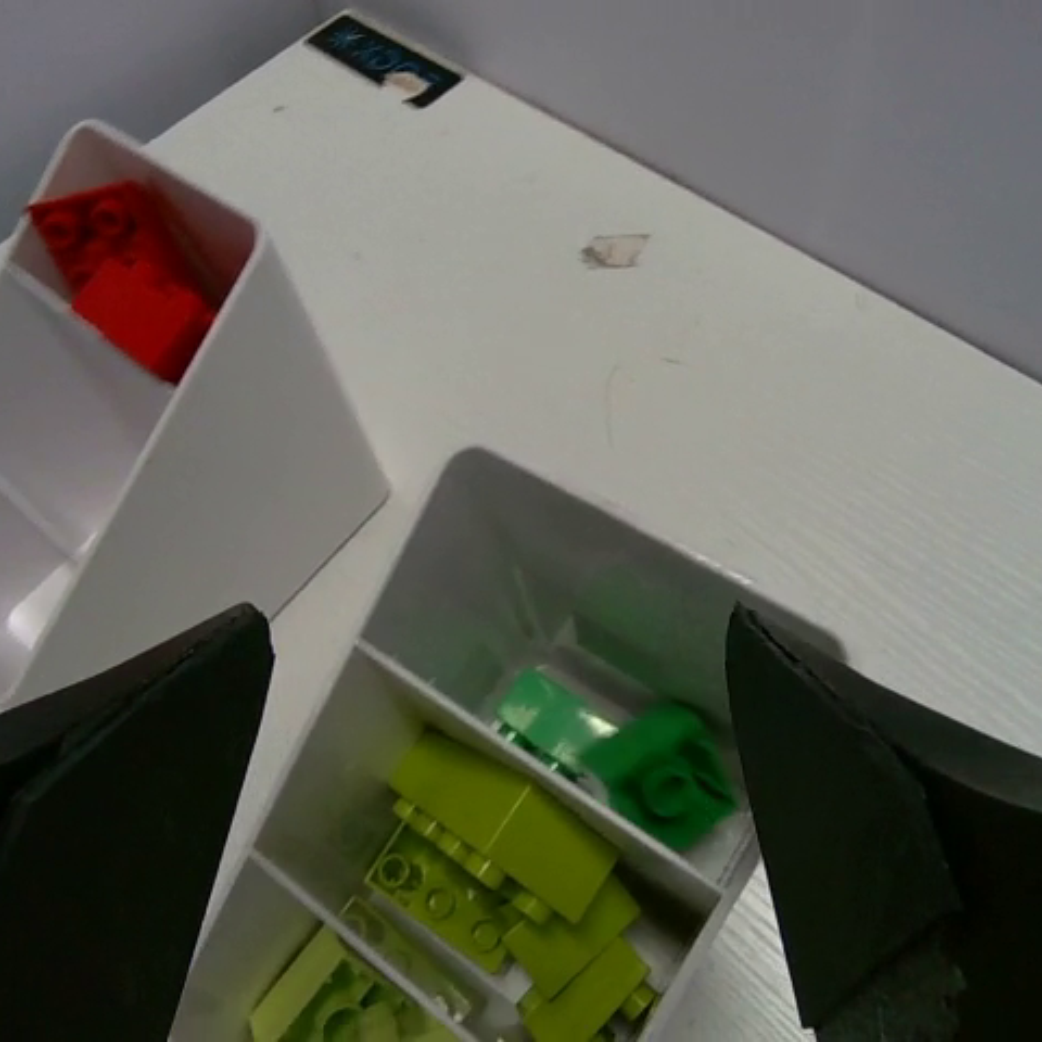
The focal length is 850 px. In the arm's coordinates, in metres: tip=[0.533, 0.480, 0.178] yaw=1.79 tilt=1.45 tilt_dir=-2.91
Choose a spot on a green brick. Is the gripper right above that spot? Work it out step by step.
Green brick: pixel (428, 884)
Where the gripper would land: (572, 825)
Error right in the image ≈ -0.039 m
Error up in the image ≈ -0.022 m
Image right, in the arm's axes = (cos(yaw), sin(yaw)) = (cos(1.79), sin(1.79)) = (-0.217, 0.976)
Image up, in the arm's axes = (-sin(yaw), cos(yaw)) = (-0.976, -0.217)
Move = error right * image right + error up * image up = -0.039 * (-0.217, 0.976) + (-0.022) * (-0.976, -0.217) = (0.030, -0.033) m
New position = tip + move = (0.533, 0.480) + (0.030, -0.033) = (0.563, 0.447) m
Length of the move = sqrt(0.030^2 + (-0.033)^2) = 0.045 m
Lined up (within 0.02 m)? 0.045 >= 0.02, so no
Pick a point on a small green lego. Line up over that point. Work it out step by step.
Small green lego: pixel (658, 769)
Where the gripper would land: (572, 825)
Error right in the image ≈ 0.029 m
Error up in the image ≈ 0.005 m
Image right, in the arm's axes = (cos(yaw), sin(yaw)) = (cos(1.79), sin(1.79)) = (-0.217, 0.976)
Image up, in the arm's axes = (-sin(yaw), cos(yaw)) = (-0.976, -0.217)
Move = error right * image right + error up * image up = 0.029 * (-0.217, 0.976) + 0.005 * (-0.976, -0.217) = (-0.011, 0.027) m
New position = tip + move = (0.533, 0.480) + (-0.011, 0.027) = (0.522, 0.507) m
Length of the move = sqrt((-0.011)^2 + 0.027^2) = 0.029 m
Lined up to begin with (within 0.02 m)? 0.029 >= 0.02, so no
